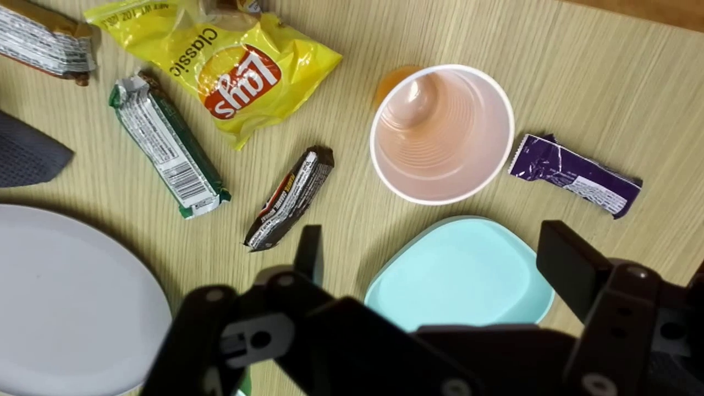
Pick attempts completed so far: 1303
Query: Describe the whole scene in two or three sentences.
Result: Several wrapped snack bars and a yellow bag of Lay's Classic chips lie on a pale wood-grain surface. A translucent pinkish-orange cup, a light turquoise dish and a pale grey plate are also there. Black gripper parts cover much of the bottom of the view.
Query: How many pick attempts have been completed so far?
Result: 1303 pick attempts
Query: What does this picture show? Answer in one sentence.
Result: A black robot gripper is above a light wooden surface with wrapped snacks, a cup and dishes on it.
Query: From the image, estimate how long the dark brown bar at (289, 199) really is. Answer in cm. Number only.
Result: 12.4
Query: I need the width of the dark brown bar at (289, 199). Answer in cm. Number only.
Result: 3.5
